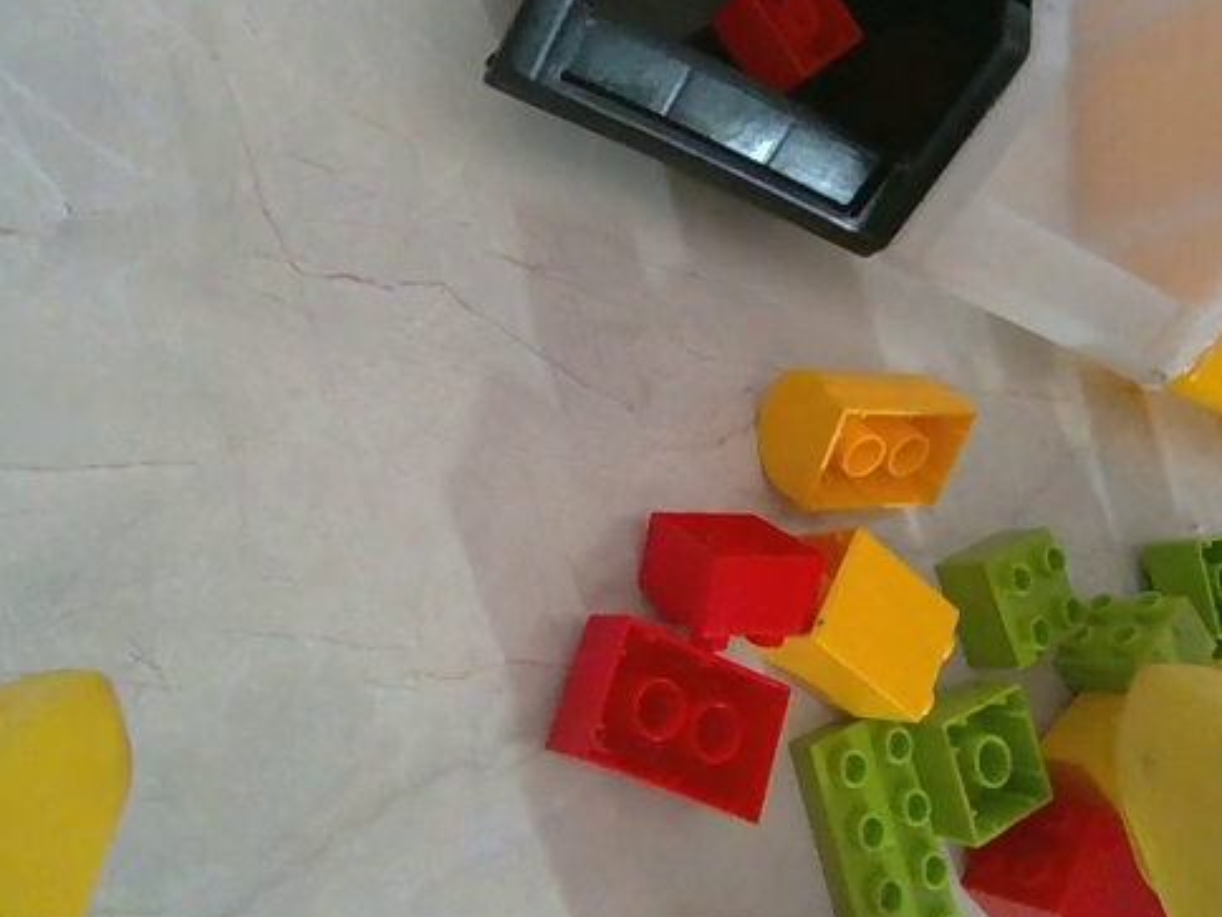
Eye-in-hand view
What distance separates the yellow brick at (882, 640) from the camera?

9.4 in or so.

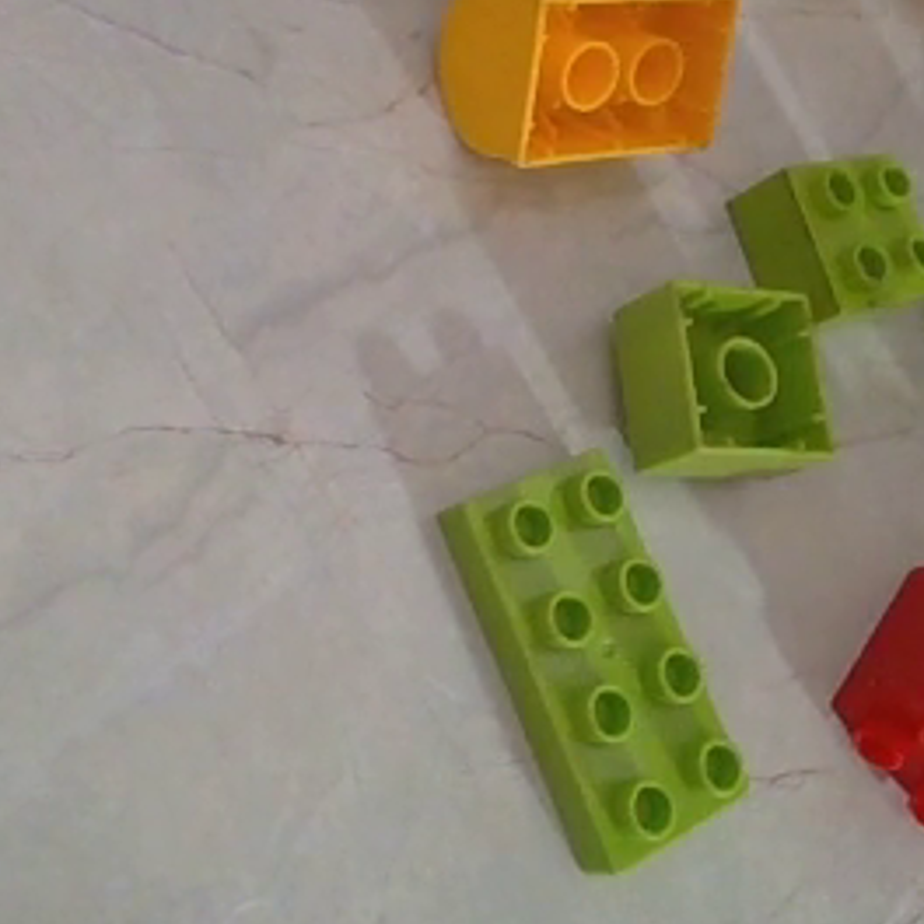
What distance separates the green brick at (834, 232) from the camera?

10.8 in or so.

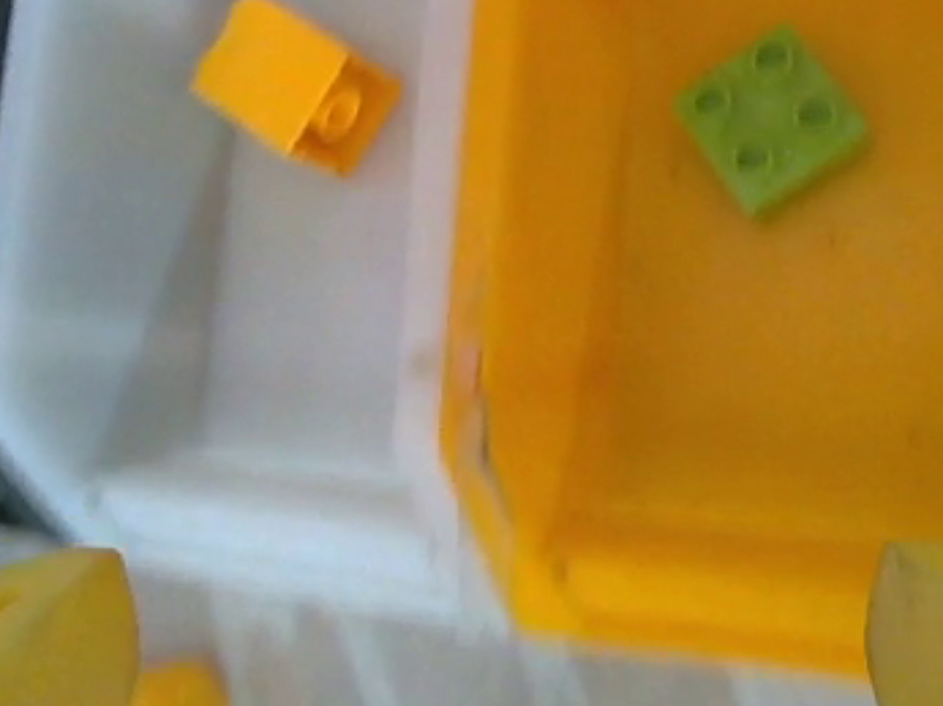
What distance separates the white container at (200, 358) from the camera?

12.0 in or so.

